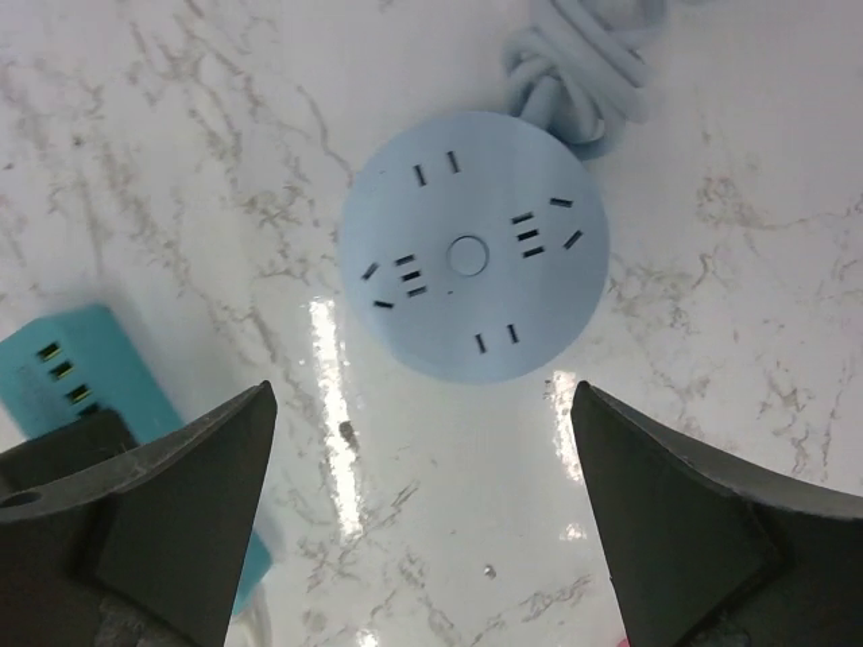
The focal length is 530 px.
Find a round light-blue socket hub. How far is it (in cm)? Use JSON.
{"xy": [472, 263], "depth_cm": 19.3}
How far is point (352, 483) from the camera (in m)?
0.252
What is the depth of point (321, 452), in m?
0.251
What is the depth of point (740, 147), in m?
0.203
